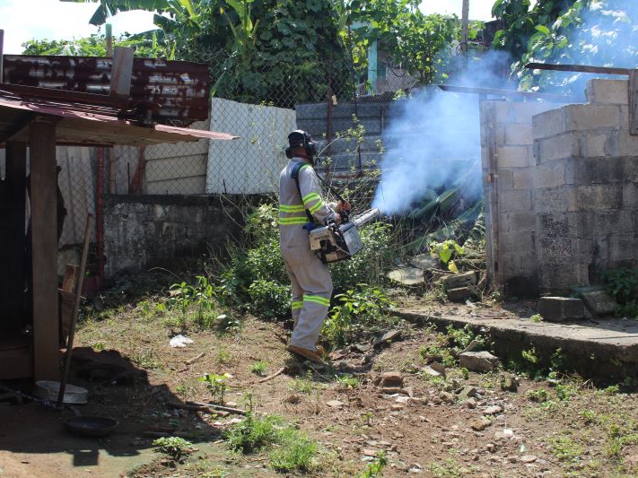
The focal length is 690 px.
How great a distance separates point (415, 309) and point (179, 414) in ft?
11.2

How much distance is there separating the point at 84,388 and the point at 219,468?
6.60 ft

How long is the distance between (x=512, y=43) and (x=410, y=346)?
810 centimetres

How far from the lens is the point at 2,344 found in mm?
5497

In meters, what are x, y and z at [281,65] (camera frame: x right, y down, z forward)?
(-0.70, -3.25, 12.89)

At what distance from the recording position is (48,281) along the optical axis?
5.30 metres

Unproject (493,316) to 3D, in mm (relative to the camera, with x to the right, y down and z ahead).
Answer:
(1816, 801, 7115)

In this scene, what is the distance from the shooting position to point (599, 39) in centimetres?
1020

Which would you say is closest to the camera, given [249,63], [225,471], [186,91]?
[225,471]

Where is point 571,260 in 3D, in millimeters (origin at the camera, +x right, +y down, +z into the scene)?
(2573, 220, 6977)

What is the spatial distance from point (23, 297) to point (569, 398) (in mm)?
4555

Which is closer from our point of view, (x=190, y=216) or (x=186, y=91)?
(x=186, y=91)

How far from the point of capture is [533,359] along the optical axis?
586cm

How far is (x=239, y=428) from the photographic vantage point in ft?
14.5

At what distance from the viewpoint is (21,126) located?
5359 mm

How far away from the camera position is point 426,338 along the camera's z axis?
23.1 ft

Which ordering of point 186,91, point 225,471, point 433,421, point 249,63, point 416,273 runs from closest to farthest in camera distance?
point 225,471 < point 433,421 < point 186,91 < point 416,273 < point 249,63

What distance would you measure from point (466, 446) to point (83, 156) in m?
6.87

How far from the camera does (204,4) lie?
13.4m

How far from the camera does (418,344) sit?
695 centimetres

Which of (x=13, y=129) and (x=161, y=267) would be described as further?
(x=161, y=267)

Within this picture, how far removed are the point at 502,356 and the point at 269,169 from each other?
516cm
